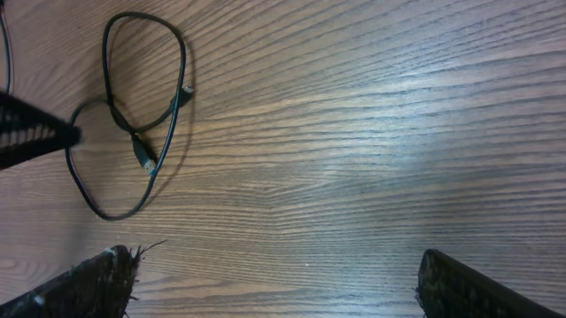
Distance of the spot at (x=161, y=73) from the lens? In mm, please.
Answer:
306 mm
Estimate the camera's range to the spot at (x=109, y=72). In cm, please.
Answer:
34.3 cm
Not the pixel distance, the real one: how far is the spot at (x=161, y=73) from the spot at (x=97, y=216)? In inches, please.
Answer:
8.3 in
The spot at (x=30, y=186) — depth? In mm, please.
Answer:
440 mm
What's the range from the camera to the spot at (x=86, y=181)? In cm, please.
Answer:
37.5 cm
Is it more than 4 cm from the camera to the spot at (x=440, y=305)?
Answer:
yes
